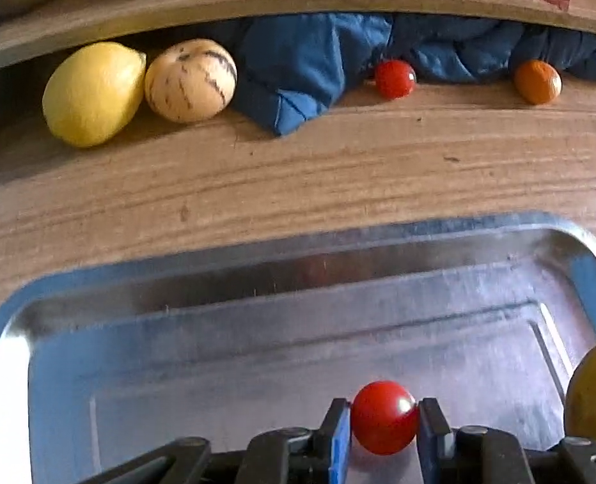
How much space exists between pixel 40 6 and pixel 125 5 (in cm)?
6.6

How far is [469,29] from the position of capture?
10.70 inches

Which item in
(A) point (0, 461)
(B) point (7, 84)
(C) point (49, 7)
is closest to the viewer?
(A) point (0, 461)

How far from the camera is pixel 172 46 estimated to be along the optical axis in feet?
0.85

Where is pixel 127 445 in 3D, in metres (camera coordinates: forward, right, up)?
(0.167, -0.070, -0.077)

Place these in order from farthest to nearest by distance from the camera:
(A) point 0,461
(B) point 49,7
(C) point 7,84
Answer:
(C) point 7,84
(B) point 49,7
(A) point 0,461

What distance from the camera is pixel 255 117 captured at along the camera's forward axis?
266mm

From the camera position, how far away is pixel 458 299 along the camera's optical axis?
20.4 centimetres

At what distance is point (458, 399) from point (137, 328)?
139 millimetres

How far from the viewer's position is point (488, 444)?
8.5cm

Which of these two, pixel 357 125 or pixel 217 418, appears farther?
pixel 357 125

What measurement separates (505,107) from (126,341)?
268 millimetres

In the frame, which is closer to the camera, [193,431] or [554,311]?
[193,431]

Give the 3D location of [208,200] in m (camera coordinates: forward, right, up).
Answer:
(0.237, -0.046, 0.021)

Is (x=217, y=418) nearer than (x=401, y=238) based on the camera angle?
Yes

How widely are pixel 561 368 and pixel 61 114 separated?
11.11 inches

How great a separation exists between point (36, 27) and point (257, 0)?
131mm

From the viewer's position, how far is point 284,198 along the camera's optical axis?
0.781ft

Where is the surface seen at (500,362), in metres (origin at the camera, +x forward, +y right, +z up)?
(0.187, 0.087, -0.052)

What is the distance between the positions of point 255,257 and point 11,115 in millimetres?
222

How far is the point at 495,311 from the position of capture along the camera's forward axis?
201 mm

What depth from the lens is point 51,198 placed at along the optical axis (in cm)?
23.8

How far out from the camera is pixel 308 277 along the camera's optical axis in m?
0.20
